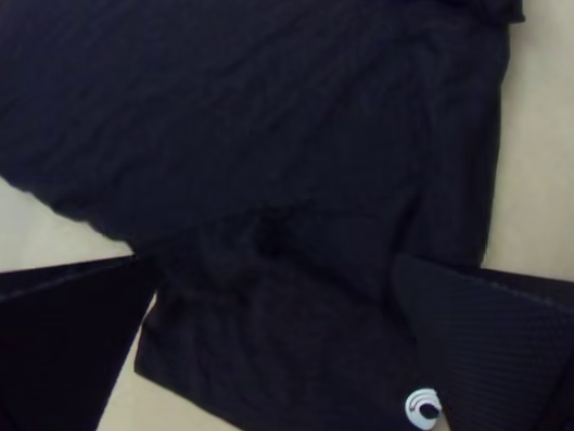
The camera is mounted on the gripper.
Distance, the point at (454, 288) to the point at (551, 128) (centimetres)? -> 17.3 cm.
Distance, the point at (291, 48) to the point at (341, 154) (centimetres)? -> 8.2 cm.
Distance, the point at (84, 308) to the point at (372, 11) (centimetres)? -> 23.1 cm.
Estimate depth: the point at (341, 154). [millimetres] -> 209 mm.
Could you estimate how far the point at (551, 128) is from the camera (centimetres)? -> 18.0 cm.
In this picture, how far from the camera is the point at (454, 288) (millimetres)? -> 77 mm.
